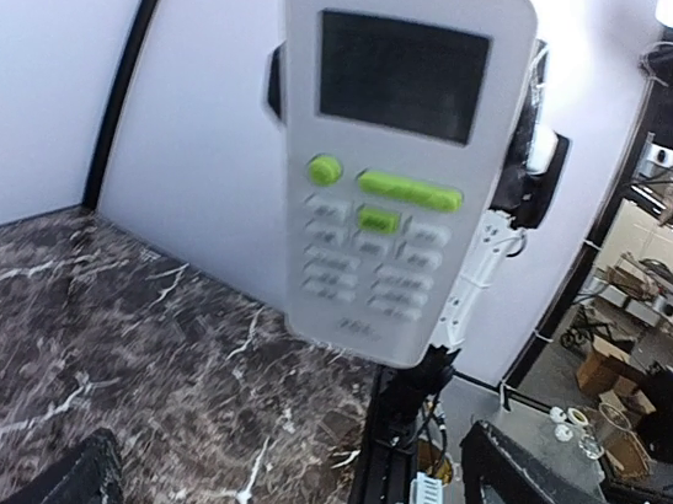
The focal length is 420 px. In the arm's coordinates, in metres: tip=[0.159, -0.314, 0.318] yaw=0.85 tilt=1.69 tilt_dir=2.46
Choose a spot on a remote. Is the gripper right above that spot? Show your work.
Remote: at (399, 155)
Where the gripper would land: (293, 453)
Gap right in the image: about 0.002 m
Gap up in the image: about 0.024 m
Image right, in the arm's axes = (cos(yaw), sin(yaw)) = (cos(0.85), sin(0.85)) = (0.660, 0.751)
Image up, in the arm's axes = (-sin(yaw), cos(yaw)) = (-0.751, 0.660)
Move = gap right * image right + gap up * image up = 0.002 * (0.660, 0.751) + 0.024 * (-0.751, 0.660) = (-0.017, 0.017) m
New position = tip + move = (0.159, -0.314) + (-0.017, 0.017) = (0.142, -0.297) m
Distance to move = sqrt((-0.017)^2 + 0.017^2) = 0.024 m
Lined up (within 0.02 m)? 0.024 >= 0.02, so no
